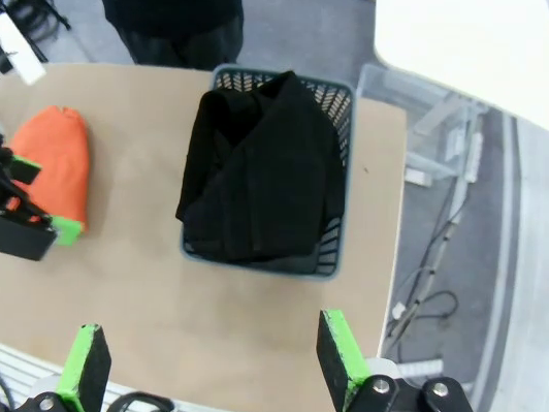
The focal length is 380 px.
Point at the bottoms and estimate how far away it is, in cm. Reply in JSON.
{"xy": [260, 170], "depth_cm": 44.7}
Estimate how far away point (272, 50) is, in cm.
164.4
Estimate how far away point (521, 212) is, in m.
1.398
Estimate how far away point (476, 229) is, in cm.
146.5
